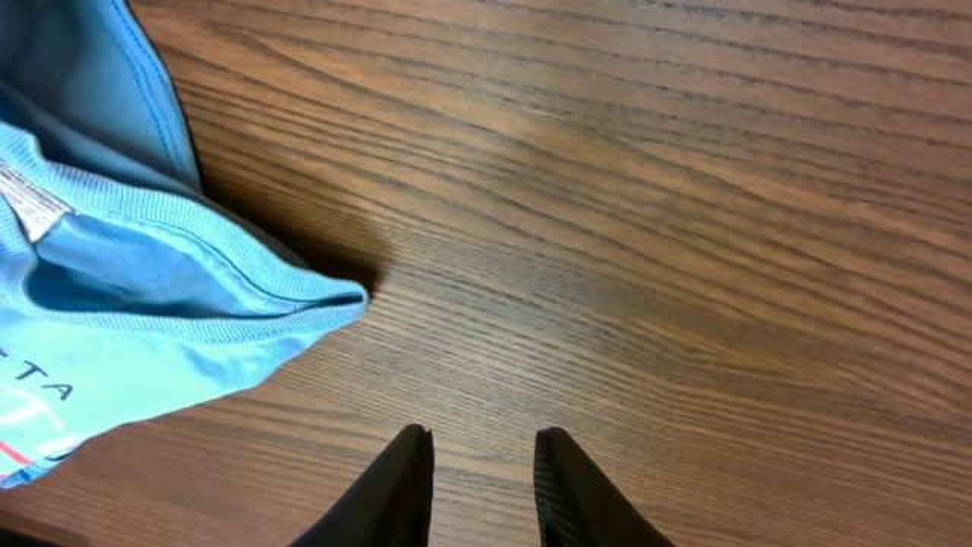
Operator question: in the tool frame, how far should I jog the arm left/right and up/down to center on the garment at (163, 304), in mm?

Move the gripper 131 mm left and 24 mm down.

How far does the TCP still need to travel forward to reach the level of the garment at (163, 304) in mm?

I'd say 104 mm.

